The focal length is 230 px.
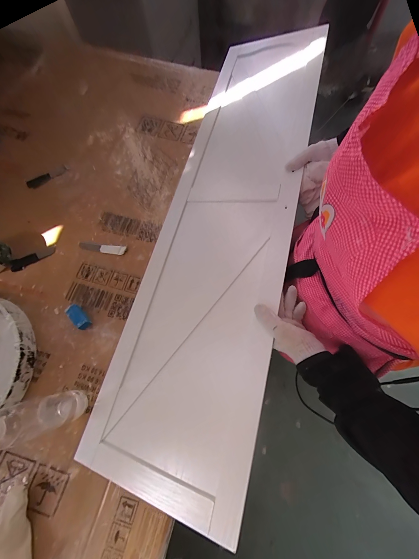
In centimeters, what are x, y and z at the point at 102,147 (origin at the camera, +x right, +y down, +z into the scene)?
(-30.7, -38.3, 67.6)

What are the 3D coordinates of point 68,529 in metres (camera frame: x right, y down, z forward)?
(-0.233, 0.416, 0.385)

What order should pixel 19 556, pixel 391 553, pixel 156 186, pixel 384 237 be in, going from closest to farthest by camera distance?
pixel 384 237 → pixel 19 556 → pixel 156 186 → pixel 391 553

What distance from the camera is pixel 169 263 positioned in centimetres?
52.4

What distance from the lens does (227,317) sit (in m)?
0.426

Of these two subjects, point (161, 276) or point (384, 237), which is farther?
point (161, 276)

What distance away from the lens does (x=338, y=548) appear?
950 millimetres

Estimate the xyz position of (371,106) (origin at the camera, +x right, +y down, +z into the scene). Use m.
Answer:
(0.156, -0.166, 0.214)

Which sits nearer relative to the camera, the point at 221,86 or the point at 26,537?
the point at 26,537

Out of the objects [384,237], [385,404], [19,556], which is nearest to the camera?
[384,237]

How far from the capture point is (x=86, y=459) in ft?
1.307

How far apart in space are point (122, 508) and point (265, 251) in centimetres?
52.0

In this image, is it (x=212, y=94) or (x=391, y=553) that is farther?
(x=391, y=553)

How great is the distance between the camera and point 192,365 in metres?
0.425

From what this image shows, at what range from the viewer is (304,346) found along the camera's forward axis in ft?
1.118

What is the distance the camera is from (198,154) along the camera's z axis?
0.614 metres

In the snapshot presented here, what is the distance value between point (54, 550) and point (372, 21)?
279.0 cm

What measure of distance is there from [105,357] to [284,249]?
422mm

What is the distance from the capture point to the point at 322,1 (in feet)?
5.777

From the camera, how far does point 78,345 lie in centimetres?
49.2

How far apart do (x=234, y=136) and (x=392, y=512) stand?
1.621 meters

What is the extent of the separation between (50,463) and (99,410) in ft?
0.398

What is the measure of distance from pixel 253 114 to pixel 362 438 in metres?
0.762
